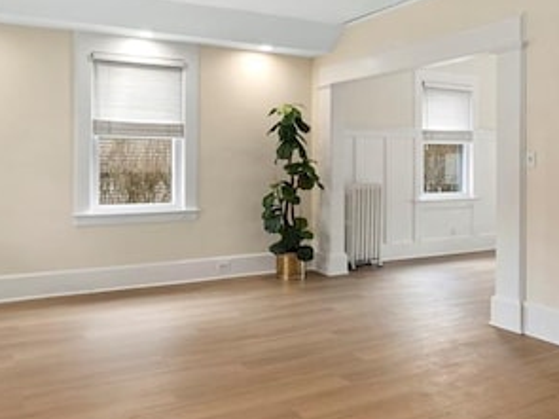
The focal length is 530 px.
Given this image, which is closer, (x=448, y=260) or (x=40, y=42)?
(x=40, y=42)

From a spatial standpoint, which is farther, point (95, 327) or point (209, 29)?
point (209, 29)

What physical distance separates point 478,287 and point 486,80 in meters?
3.34

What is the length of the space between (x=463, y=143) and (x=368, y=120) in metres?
1.70

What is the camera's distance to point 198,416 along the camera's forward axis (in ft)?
9.11

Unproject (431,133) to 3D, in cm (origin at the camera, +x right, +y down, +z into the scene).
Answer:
(201, -104, 712)

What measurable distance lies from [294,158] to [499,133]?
8.66 feet

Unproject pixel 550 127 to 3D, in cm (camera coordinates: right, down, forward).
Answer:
(188, -58, 373)

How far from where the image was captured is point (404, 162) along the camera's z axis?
693 centimetres

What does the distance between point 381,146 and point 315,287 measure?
85.6 inches

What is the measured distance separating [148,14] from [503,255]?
3.58 m

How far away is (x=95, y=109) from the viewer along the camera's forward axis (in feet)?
16.6

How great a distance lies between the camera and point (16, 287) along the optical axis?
15.9 ft

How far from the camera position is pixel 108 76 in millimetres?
5093

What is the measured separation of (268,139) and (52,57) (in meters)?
2.42

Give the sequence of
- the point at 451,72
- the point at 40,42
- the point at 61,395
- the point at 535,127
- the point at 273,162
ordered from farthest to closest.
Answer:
1. the point at 451,72
2. the point at 273,162
3. the point at 40,42
4. the point at 535,127
5. the point at 61,395

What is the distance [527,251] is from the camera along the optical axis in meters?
3.96

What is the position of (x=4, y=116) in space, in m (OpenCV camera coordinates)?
(-2.47, -0.85, 4.65)

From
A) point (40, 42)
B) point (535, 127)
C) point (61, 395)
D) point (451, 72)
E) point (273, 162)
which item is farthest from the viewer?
point (451, 72)

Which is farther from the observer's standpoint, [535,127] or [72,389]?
[535,127]

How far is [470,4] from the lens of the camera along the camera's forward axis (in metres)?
4.13

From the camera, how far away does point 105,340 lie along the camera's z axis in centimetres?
386

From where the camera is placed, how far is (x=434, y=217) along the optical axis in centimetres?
725
